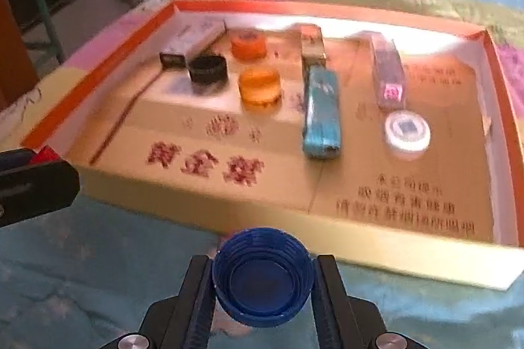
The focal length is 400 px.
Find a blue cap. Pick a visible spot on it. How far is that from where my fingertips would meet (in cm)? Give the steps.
Where the fingertips would meet: at (269, 274), depth ≈ 12.9 cm
Blue cap: at (260, 271), depth ≈ 11.9 cm
Ahead = object depth − fingertip depth = 11.9 − 12.9 = -1.0 cm
Right of the fingertips ≈ -0.3 cm
Down from the fingertips ≈ -0.4 cm
Total distance = √(ahead² + right² + down²) = √((-1.0)² + (-0.3)² + (-0.4)²) = 1.1 cm
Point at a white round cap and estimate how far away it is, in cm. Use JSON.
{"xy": [405, 130], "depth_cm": 23.2}
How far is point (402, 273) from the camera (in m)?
0.18
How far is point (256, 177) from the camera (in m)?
0.23
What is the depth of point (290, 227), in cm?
18.4
